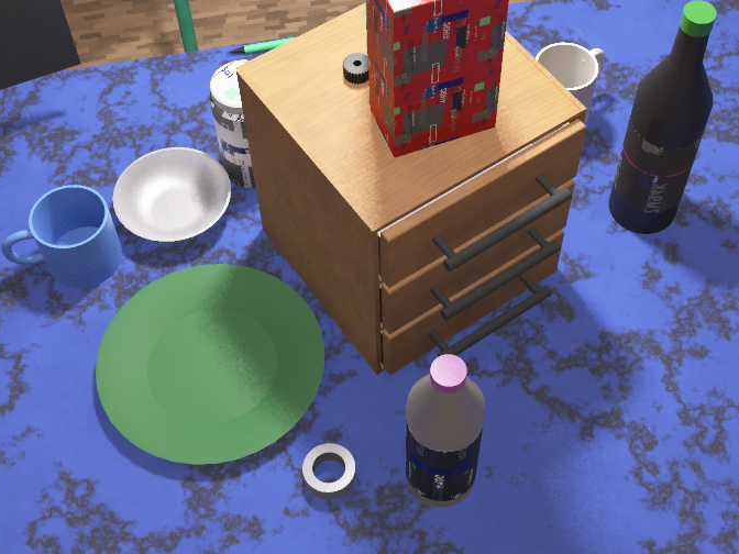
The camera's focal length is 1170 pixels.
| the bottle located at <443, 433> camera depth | 1.00 meters |
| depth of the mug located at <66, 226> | 1.30 meters |
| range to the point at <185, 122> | 1.39 meters |
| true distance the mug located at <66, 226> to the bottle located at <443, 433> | 0.53 meters |
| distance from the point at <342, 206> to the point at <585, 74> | 0.44 meters |
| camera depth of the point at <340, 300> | 1.18 meters |
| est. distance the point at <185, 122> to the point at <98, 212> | 0.18 meters |
